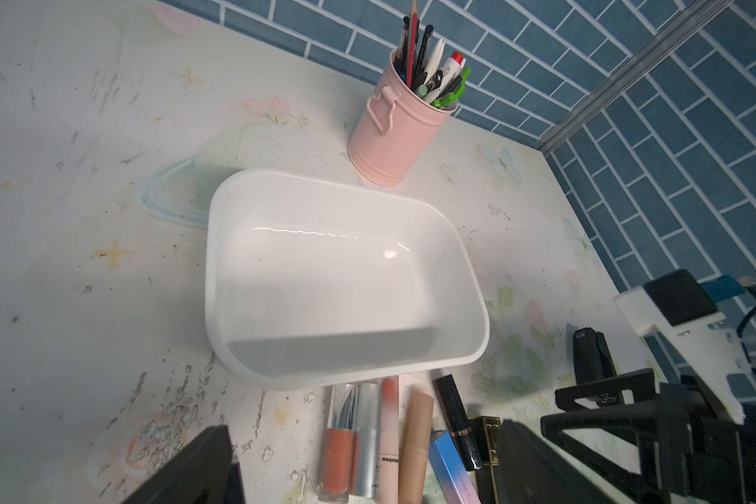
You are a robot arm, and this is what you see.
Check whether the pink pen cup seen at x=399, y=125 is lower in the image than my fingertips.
no
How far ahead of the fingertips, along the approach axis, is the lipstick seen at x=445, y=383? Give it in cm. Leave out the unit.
14.1
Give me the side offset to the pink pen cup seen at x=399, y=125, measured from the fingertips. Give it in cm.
right: 4.1
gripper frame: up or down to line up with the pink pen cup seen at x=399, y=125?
up
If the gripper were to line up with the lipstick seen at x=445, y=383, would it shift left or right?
right
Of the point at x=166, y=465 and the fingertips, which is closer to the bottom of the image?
the point at x=166, y=465
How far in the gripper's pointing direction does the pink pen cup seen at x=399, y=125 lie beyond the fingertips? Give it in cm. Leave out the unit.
29.3
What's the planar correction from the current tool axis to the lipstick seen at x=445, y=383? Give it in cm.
right: 8.1 and down: 13.6
